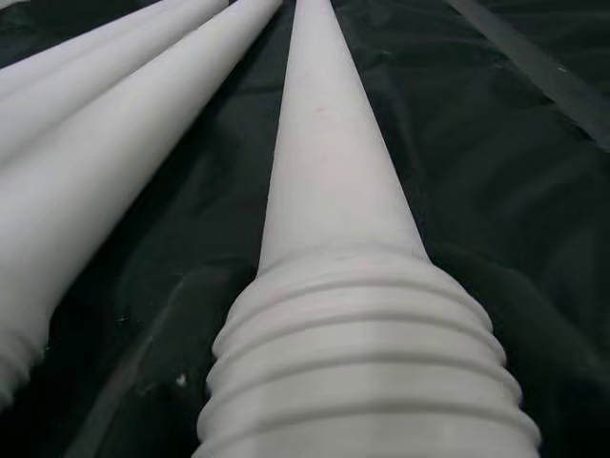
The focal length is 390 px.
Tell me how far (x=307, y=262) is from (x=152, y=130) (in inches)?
3.77

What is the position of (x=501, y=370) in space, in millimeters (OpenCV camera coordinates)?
(32, 24, 62)

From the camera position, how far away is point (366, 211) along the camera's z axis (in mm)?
80

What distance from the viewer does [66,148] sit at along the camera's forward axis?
115 mm

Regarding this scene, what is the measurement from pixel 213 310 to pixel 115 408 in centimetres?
2.1

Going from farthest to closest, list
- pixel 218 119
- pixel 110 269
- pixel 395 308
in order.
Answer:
1. pixel 218 119
2. pixel 110 269
3. pixel 395 308

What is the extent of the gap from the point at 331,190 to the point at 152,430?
0.06 meters

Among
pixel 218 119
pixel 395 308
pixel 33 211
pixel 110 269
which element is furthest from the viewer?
pixel 218 119

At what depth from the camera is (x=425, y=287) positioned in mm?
64

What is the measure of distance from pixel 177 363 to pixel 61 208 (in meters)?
0.06

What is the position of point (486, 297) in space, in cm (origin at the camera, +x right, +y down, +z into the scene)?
(3.4, 1.4, 7.1)

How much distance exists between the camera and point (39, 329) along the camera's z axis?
0.279 ft

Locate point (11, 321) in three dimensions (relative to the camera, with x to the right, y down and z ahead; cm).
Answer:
(-6.1, 2.0, 7.9)

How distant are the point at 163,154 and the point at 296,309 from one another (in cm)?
9.9

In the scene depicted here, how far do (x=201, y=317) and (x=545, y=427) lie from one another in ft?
0.20

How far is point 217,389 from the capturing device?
0.06 m

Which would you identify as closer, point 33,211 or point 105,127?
point 33,211

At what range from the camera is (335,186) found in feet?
0.28

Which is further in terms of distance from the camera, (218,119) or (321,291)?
(218,119)

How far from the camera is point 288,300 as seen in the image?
0.06 meters

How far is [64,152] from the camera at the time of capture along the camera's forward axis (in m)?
0.11

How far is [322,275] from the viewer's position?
6.6 centimetres
